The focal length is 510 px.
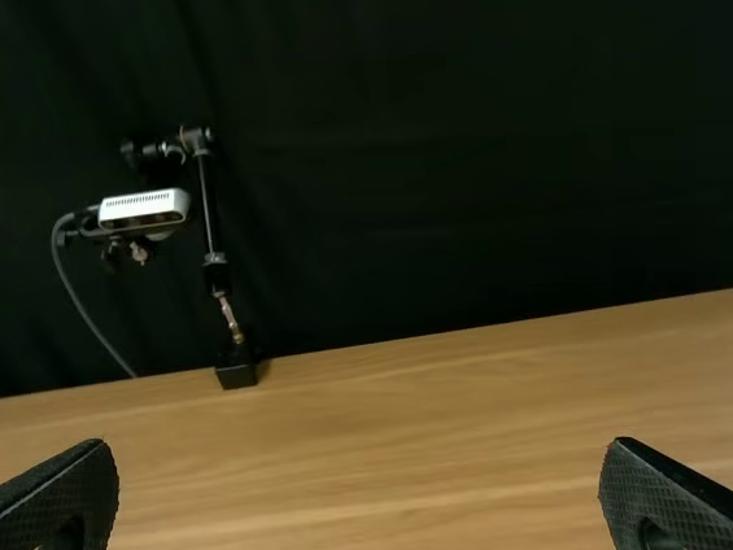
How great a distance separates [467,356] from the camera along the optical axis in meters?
0.598

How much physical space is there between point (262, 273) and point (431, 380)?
11.73 inches

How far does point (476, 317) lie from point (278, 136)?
381 mm

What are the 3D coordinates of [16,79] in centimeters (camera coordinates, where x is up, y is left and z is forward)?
(23.4, 41.9, 59.0)

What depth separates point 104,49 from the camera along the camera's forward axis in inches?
22.65

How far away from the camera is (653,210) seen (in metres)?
0.661

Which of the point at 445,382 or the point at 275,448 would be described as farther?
the point at 445,382

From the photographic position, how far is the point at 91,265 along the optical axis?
2.322 ft

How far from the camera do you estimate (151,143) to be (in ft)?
2.062

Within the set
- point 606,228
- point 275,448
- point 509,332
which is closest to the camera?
point 275,448

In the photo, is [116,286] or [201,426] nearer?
[201,426]

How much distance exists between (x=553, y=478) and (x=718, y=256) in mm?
448

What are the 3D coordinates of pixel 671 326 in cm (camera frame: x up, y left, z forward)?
(-5.9, -35.0, 58.1)

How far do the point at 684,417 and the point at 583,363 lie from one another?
0.108m

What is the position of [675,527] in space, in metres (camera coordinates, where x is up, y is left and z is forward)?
(-0.037, -0.045, 0.072)

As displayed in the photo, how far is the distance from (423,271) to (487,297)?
10.3cm

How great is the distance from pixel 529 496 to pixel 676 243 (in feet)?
1.436

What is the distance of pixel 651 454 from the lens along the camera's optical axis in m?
0.081

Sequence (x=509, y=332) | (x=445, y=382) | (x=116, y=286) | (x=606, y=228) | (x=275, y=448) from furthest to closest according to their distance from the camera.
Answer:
(x=116, y=286), (x=606, y=228), (x=509, y=332), (x=445, y=382), (x=275, y=448)

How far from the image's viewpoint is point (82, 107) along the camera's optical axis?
1.990 feet

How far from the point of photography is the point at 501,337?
0.615m

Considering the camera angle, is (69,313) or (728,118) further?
(69,313)

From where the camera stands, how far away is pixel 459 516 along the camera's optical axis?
1.419 ft
